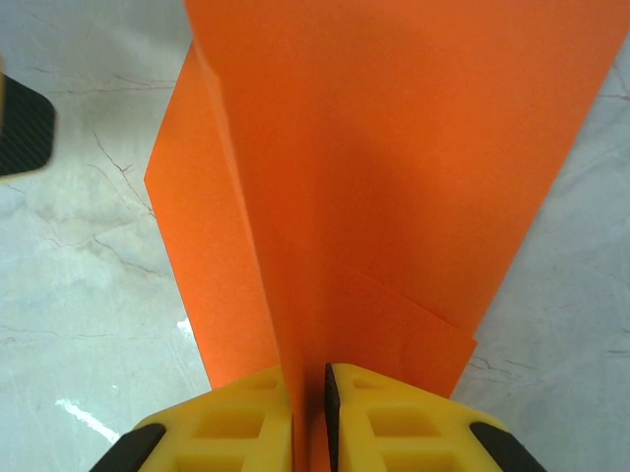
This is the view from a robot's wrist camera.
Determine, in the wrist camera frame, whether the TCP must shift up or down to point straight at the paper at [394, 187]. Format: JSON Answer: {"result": "up"}
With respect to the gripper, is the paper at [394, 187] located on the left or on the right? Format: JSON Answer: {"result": "right"}
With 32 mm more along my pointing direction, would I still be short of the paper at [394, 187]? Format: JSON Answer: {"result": false}
